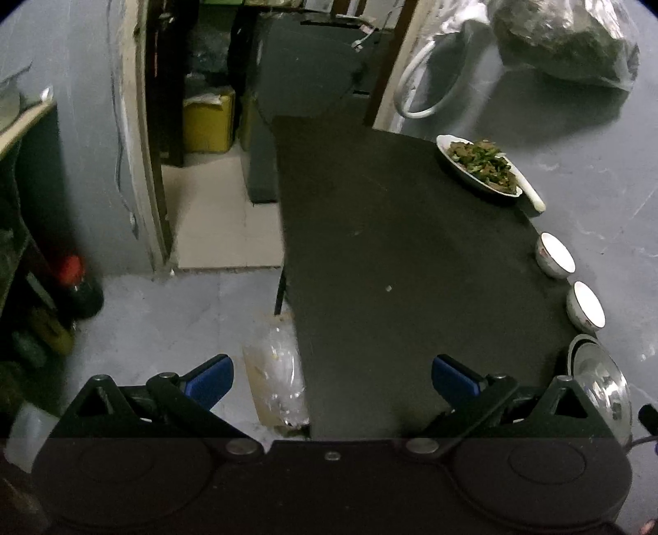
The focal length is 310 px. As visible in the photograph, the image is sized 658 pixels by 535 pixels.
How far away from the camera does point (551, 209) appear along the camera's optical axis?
47.1 cm

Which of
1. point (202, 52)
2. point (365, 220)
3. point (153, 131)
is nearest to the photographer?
point (365, 220)

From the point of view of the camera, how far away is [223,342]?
1.020m

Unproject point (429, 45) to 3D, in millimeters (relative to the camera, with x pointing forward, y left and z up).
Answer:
(512, -212, 524)

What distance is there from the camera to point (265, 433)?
86.1 centimetres

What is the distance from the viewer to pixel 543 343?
327mm

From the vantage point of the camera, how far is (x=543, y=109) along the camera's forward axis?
443 millimetres

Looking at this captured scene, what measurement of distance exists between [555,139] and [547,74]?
0.489ft

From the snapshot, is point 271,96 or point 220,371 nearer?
point 220,371

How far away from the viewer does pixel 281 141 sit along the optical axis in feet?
1.466

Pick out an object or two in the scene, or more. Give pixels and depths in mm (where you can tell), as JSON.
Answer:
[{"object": "clear plastic bag", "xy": [280, 383]}, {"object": "yellow container", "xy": [208, 124], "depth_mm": 1435}, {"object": "red-capped bottle", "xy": [80, 284], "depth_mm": 840}]

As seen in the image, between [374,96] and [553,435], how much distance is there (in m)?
1.024

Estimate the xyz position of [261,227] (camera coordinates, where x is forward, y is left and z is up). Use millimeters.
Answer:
(1365, 336, 239)

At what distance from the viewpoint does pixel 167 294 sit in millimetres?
1072

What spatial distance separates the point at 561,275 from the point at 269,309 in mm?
977

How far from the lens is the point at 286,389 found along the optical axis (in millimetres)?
601

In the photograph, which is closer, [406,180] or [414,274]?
[414,274]

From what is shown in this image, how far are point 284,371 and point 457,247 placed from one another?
42.2 centimetres
